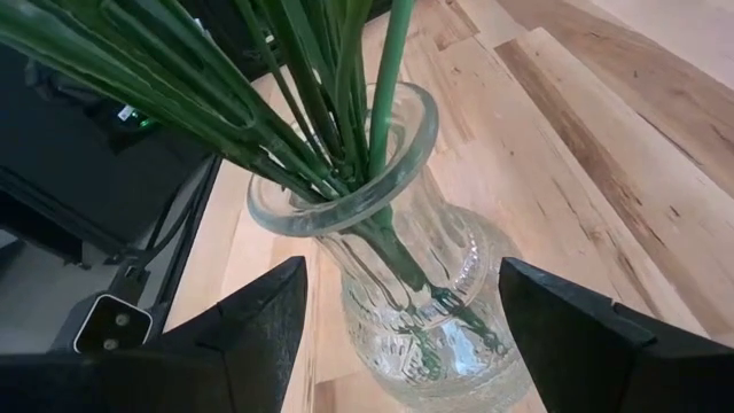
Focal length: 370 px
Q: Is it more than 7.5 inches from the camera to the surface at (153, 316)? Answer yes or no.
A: yes
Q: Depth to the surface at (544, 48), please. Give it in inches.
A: 12.2 inches
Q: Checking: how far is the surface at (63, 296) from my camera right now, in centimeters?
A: 207.3 centimeters
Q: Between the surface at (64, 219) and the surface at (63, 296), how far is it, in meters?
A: 0.591 meters
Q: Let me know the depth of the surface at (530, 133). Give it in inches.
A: 10.0 inches
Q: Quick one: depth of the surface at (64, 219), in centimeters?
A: 177.9 centimeters
